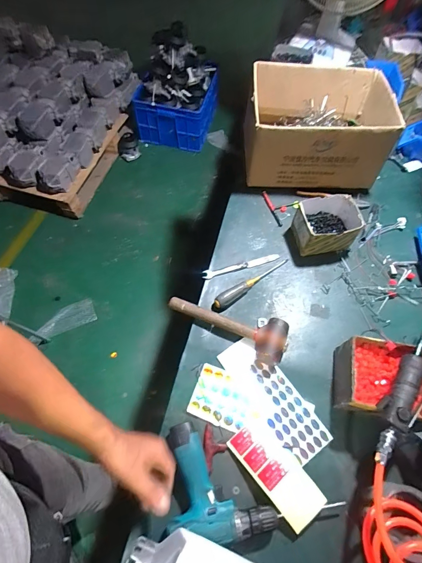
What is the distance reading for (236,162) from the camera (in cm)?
186.4

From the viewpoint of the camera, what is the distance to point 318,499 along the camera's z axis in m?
0.561

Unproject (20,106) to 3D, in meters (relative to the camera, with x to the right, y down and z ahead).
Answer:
(-1.018, -0.935, 1.699)

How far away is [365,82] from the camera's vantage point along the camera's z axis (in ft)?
3.053

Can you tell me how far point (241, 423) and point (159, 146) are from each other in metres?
1.895

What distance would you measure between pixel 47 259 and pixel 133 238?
1.462 feet

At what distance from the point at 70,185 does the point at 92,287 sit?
1.890ft

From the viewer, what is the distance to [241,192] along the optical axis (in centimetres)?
93.4

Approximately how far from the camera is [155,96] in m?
1.814

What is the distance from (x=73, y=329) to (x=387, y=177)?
1375mm

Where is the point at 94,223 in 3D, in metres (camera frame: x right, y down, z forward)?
(-0.644, -0.319, 1.750)

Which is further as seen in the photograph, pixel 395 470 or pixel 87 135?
pixel 87 135

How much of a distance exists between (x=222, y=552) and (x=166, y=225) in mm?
1506

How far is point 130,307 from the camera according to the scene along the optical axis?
1516 mm

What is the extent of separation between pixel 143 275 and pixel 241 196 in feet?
2.724

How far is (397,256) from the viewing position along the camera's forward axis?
84.1 centimetres

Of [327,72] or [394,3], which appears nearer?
[327,72]

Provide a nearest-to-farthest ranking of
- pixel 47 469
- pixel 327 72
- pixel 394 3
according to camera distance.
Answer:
pixel 47 469, pixel 327 72, pixel 394 3

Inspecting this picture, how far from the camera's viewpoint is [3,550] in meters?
0.309

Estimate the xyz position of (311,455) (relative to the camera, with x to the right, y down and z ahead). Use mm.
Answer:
(196, 342, 621)

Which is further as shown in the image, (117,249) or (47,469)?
(117,249)

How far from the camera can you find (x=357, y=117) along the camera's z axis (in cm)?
99.2

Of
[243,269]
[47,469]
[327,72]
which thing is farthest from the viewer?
[327,72]
